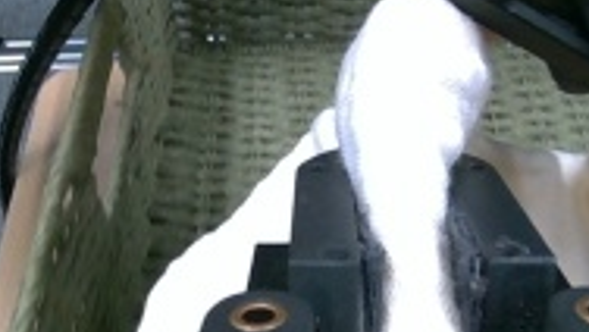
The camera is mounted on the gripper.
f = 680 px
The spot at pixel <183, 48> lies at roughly 421 millimeters from the camera.
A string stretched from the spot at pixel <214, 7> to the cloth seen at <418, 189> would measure 332 millimeters.
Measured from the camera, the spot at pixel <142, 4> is 336 millimeters away.
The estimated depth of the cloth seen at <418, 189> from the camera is 88 millimeters.
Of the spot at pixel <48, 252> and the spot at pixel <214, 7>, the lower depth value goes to the spot at pixel <48, 252>.
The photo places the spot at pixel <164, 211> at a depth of 352 millimeters.
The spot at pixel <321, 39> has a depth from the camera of 419 millimeters.
